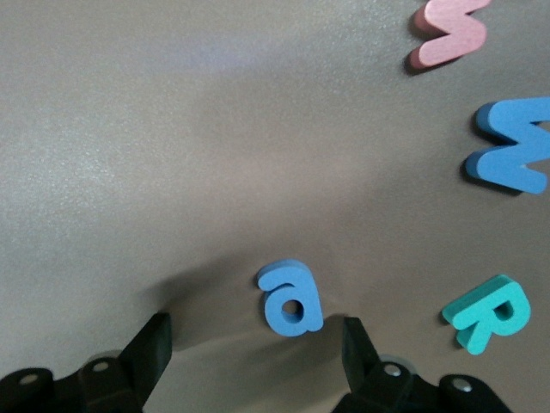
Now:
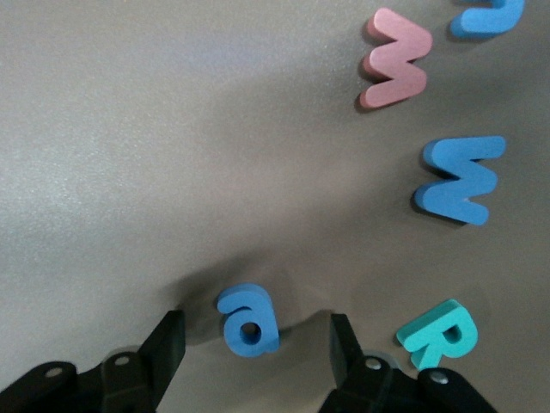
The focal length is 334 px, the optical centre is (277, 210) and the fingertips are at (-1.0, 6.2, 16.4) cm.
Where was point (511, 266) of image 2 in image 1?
out of view
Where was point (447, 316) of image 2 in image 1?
[498, 292]
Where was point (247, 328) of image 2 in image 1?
[289, 306]
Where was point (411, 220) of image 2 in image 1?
[461, 190]
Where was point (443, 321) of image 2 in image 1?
[494, 297]
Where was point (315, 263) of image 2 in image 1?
[359, 237]
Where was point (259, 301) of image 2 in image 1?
[302, 277]
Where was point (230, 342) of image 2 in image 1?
[272, 321]
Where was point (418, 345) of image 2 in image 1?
[467, 323]
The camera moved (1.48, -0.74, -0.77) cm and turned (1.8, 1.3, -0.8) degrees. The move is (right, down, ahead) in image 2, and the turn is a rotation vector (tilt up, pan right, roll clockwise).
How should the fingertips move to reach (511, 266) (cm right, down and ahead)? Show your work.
In image 1: out of view, so can't triangulate
Estimated depth ~ 16.0 cm
Right of the camera = (x - centre x) * depth / focal length = (511 - 277) * 16.0 / 334 = 11.2 cm
Down from the camera = (y - centre y) * depth / focal length = (266 - 210) * 16.0 / 334 = 2.7 cm
Offset = (right, down, depth) - fingertips = (11.2, 2.7, 16.0) - (-1.0, 6.2, 16.4) = (12.2, -3.5, -0.4) cm
Between the fingers? no
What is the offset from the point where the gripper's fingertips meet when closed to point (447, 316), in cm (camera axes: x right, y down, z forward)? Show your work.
In image 1: (498, 292)
Lens distortion: small
Without the rotation = (498, 292) rotated by (-1.8, -1.3, 0.8) degrees = (488, 305)
Disparity in x = 488 - 447 = 41 px
Pixels from centre = 488 - 277 = 211 px
Depth = (focal length * move right - pixels from centre * move ahead) / disparity = (334 * 1.48 - 211 * (-0.77)) / 41 = (494.32 - (-162.47)) / 41 = 656.79 / 41 = 16.0 cm
Right of the camera = (x - centre x) * depth / focal length = (447 - 277) * 16.0 / 334 = 8.1 cm
Down from the camera = (y - centre y) * depth / focal length = (316 - 210) * 16.0 / 334 = 5.1 cm
Offset = (right, down, depth) - fingertips = (8.1, 5.1, 16.0) - (-1.0, 6.2, 16.4) = (9.1, -1.1, -0.4) cm
Between the fingers? no
